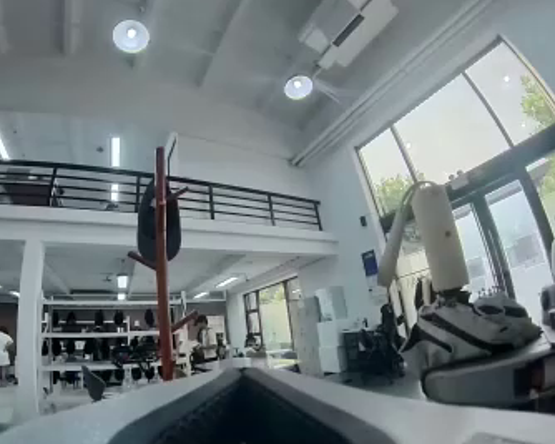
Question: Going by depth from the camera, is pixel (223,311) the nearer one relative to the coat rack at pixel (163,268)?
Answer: no

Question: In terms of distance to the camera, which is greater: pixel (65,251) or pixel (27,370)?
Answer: pixel (65,251)

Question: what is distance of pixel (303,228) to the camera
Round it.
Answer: ~5.3 m

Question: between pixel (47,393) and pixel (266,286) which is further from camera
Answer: pixel (266,286)

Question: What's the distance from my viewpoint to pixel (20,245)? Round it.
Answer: ~2.4 m

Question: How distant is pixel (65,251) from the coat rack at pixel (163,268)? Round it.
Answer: ~3.5 m

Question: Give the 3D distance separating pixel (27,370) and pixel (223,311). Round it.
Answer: ~4.5 m

